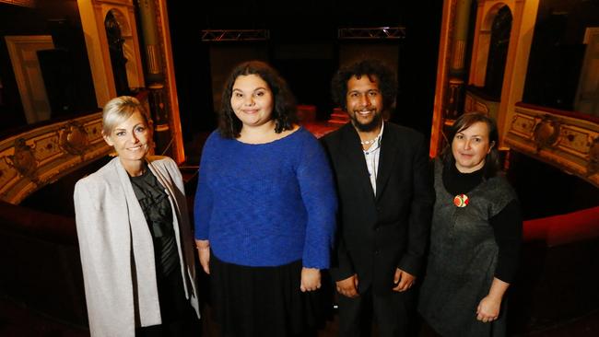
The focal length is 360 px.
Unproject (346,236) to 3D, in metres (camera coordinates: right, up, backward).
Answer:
(0.19, -0.27, -1.46)

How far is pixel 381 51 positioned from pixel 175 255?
8751 millimetres

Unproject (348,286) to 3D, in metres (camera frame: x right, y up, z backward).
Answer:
(0.19, -0.47, -1.43)

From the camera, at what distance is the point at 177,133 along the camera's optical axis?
7.67m

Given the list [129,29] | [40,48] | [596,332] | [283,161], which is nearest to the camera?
[283,161]

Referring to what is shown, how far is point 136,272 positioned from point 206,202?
1.15ft

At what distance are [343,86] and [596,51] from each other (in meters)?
5.78

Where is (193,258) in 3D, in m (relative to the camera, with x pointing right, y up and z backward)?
(-0.45, -0.38, -1.55)

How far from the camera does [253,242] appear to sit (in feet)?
4.25

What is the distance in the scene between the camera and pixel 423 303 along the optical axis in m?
1.56

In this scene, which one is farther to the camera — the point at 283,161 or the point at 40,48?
the point at 40,48

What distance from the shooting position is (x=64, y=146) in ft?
16.4

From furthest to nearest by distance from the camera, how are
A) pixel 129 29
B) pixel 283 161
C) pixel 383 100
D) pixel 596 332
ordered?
pixel 129 29
pixel 596 332
pixel 383 100
pixel 283 161

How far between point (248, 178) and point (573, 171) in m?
5.04

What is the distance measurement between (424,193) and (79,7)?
618cm

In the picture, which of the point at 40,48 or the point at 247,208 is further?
the point at 40,48

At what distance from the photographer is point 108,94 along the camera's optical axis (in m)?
5.97

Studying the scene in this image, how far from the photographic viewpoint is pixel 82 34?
18.4 ft

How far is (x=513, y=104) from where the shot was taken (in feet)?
19.2

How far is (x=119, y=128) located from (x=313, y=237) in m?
0.76

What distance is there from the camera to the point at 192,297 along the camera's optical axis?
1.58m

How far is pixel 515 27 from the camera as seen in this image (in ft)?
18.4

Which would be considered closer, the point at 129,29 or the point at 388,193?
the point at 388,193
